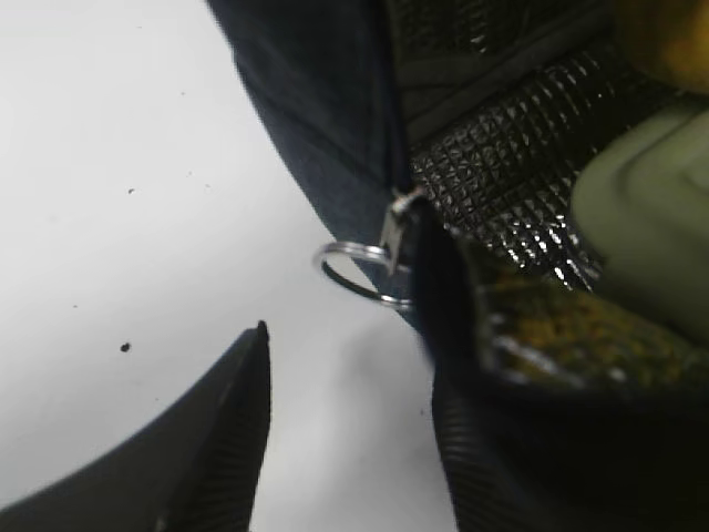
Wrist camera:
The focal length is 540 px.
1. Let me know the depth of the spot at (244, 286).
0.204 metres.
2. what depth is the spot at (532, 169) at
0.204 metres.
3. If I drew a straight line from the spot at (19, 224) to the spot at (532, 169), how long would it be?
0.208 metres.
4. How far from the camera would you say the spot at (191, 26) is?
0.253 metres.
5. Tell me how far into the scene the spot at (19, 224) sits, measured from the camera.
0.227 metres.
